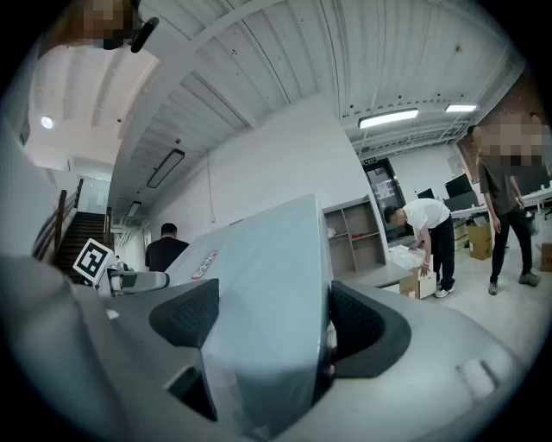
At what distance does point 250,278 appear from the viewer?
9.6 centimetres

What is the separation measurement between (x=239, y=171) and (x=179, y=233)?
1712mm

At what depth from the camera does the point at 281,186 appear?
1.405 m

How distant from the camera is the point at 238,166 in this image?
1.681 metres

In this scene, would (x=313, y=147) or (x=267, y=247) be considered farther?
(x=313, y=147)

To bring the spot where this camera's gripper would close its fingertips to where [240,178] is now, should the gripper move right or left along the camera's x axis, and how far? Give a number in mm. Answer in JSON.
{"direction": "left", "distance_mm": 466}

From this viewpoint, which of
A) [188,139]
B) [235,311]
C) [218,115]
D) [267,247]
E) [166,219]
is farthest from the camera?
[166,219]

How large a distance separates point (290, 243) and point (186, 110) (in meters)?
2.138

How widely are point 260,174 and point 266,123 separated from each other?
0.785m

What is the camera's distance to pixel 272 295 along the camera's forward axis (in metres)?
0.076

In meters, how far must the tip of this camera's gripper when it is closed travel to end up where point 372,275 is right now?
1.041

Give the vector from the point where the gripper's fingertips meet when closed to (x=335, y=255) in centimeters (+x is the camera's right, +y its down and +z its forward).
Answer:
(56.8, 29.0, 102.9)

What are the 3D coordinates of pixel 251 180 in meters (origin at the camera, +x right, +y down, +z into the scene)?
(-0.306, -0.480, 1.573)

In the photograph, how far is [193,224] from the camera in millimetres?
1993

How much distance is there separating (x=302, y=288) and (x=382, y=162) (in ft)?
14.852

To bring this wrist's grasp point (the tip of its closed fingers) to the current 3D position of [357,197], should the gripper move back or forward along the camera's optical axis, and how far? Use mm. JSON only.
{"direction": "forward", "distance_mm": 985}

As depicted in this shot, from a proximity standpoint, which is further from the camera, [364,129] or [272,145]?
[364,129]

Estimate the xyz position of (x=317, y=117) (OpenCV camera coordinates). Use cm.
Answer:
(50.0, -121.3, 128.9)

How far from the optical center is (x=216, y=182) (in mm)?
1830

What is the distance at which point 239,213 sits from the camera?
161.0cm

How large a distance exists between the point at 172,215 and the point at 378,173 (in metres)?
5.240

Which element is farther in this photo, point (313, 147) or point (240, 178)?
point (240, 178)

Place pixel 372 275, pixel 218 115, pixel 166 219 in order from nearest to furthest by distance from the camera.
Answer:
pixel 372 275 < pixel 218 115 < pixel 166 219

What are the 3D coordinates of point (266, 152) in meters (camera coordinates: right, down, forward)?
(-0.113, -0.835, 1.519)

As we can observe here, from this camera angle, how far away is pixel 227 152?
1807 millimetres

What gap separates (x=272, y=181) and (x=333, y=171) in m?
0.671

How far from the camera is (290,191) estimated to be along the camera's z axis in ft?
4.465
